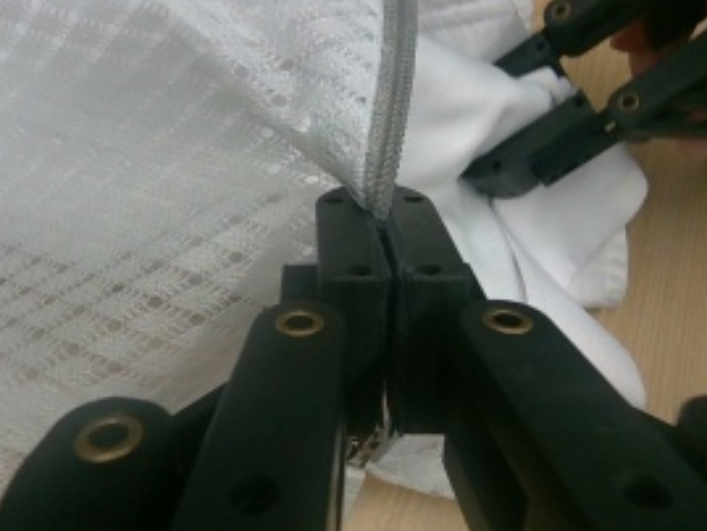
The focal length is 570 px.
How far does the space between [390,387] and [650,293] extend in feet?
0.565

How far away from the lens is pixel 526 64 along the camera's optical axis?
16.5 cm

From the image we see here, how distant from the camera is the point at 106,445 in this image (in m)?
0.060

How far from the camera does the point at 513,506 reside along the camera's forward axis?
2.60 inches

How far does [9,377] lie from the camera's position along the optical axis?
0.475ft

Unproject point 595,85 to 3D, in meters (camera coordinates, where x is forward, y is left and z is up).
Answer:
(0.262, -0.110, 0.082)

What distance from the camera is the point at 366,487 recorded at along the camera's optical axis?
16.5cm

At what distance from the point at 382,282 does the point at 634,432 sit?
0.119ft

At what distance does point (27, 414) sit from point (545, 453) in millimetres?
134

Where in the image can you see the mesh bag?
(101, 198)

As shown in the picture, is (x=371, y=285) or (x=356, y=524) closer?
(x=371, y=285)

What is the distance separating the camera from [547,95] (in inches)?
6.36

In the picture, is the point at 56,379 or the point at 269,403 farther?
the point at 56,379

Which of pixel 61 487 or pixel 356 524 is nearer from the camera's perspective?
pixel 61 487

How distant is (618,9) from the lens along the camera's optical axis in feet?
0.530

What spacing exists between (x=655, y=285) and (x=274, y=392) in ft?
0.663

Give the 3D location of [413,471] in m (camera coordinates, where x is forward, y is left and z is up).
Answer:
(0.161, -0.017, -0.057)

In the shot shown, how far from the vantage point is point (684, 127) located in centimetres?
14.8
